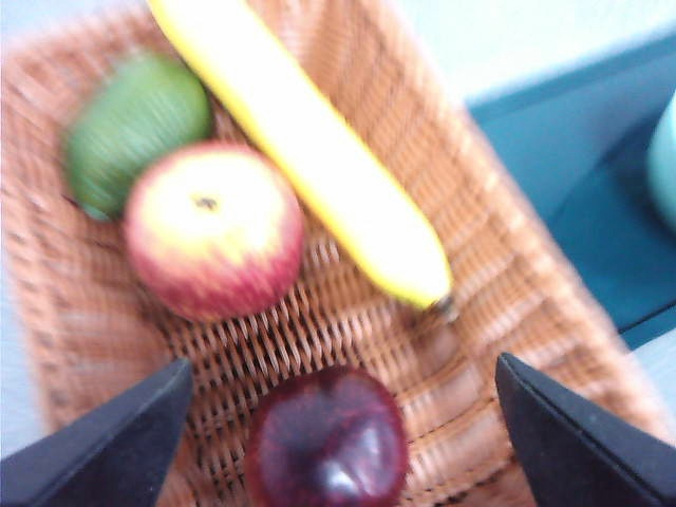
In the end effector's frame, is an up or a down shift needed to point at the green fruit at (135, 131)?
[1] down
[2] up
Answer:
2
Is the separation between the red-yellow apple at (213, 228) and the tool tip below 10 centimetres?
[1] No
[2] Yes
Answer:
2
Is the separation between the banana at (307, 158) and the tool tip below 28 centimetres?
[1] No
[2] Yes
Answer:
2
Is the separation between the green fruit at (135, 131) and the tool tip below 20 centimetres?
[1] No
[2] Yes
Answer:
2
